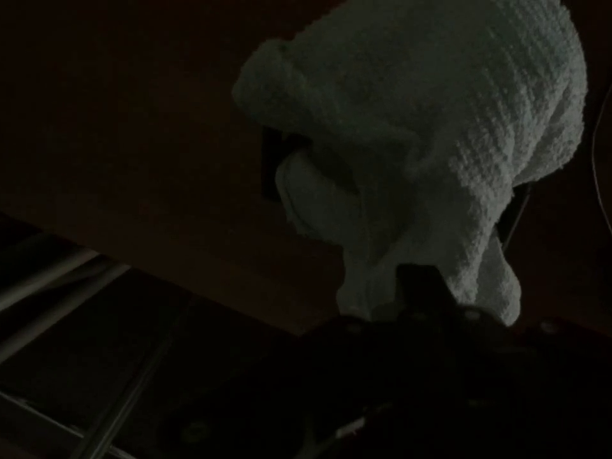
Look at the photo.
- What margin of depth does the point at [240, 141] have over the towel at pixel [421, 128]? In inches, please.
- Estimated 9.7 in.
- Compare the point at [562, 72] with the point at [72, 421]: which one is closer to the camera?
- The point at [562, 72] is nearer.
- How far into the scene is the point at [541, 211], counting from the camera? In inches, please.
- 13.5 in, roughly.
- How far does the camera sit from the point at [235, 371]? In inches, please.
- Roughly 43.4 in.
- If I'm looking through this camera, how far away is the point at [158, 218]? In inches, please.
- About 20.6 in from the camera.
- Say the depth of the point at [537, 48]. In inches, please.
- Depth: 6.4 in.
